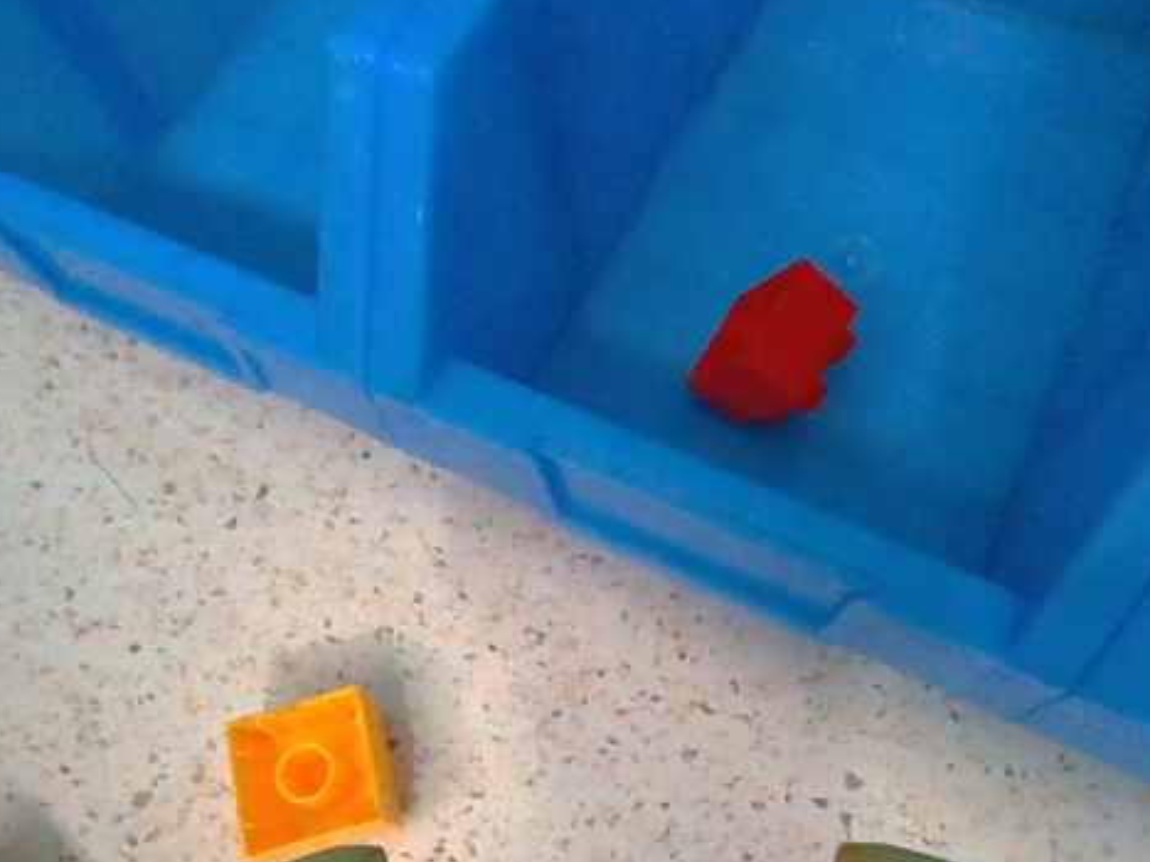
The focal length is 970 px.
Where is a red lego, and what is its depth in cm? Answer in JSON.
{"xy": [776, 343], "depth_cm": 22.9}
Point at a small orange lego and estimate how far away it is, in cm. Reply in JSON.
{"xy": [313, 772], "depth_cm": 21.5}
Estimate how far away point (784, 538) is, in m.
0.189
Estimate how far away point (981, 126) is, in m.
0.287
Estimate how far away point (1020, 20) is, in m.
0.300
